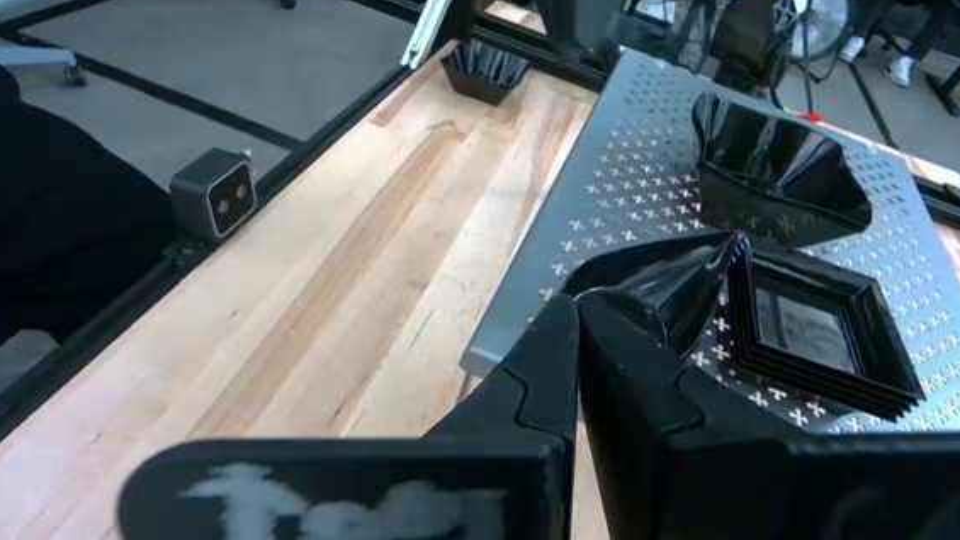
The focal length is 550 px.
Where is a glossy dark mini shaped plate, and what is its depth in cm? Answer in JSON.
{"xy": [773, 172], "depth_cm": 29.7}
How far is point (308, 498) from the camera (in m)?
0.034
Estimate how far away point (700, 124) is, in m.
0.293
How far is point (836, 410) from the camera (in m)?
0.210
